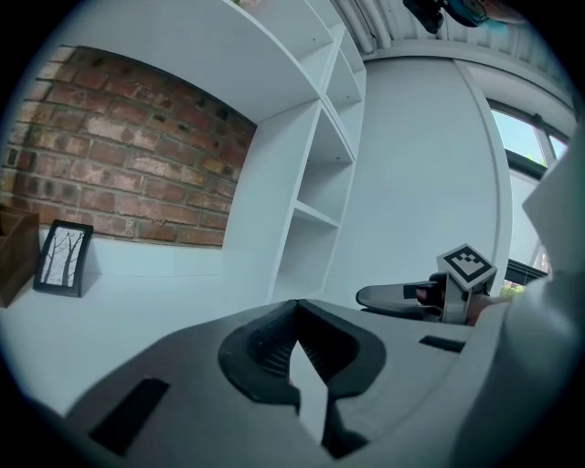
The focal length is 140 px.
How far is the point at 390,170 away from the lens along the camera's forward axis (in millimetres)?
638

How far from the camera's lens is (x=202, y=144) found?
1.105 ft

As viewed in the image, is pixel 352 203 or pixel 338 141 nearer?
pixel 338 141

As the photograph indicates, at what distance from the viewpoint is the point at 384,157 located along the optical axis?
662mm

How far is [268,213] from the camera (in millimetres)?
282

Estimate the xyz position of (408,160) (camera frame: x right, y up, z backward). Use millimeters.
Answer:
(631, 401, -579)

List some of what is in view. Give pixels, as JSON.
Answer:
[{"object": "window", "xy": [523, 137]}]

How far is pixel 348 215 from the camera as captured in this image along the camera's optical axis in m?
0.77

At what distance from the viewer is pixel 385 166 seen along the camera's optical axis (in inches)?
25.88

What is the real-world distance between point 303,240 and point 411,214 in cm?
56.4

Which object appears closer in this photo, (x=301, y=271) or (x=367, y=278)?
(x=301, y=271)

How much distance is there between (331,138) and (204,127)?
1.286 feet

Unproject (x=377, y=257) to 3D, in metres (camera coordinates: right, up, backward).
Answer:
(0.436, -0.126, -0.644)

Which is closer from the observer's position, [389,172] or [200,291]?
[200,291]

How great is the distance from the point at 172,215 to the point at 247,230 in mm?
249

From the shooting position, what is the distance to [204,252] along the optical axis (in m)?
0.36

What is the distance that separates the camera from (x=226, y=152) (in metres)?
0.40

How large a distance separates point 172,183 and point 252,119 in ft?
1.02
